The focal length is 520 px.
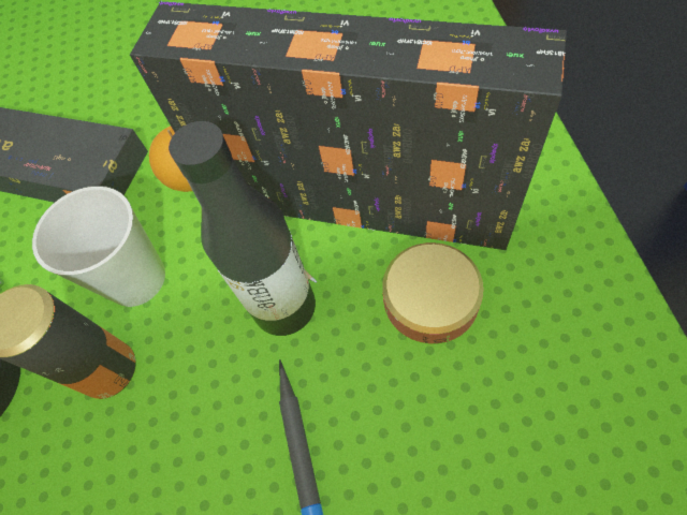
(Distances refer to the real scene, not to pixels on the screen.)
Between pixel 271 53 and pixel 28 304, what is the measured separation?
239mm

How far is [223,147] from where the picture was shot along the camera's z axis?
28.2 centimetres

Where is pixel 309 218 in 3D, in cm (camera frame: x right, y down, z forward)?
(-3.4, -3.9, 52.1)

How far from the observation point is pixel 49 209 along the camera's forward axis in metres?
0.442

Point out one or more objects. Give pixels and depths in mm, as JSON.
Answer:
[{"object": "bottle", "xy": [244, 233], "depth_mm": 331}, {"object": "cup", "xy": [92, 238], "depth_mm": 486}, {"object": "can", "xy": [432, 292], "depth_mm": 438}]

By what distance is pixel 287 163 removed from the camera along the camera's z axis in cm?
44.5

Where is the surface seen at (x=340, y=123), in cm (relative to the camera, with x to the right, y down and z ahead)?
(-0.2, -9.8, 38.3)

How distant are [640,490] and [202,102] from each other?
0.438 meters

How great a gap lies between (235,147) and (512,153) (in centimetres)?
22.4

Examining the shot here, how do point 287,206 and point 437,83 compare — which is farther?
point 287,206

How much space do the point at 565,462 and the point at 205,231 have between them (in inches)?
12.52

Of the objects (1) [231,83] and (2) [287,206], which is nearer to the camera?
(1) [231,83]

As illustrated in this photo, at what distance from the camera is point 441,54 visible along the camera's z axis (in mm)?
339

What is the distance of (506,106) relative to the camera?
331 millimetres

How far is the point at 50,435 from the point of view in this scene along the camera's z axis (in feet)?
1.482

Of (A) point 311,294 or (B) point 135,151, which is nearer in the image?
(A) point 311,294

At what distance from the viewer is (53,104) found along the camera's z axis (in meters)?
0.643

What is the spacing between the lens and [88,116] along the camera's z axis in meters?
0.627
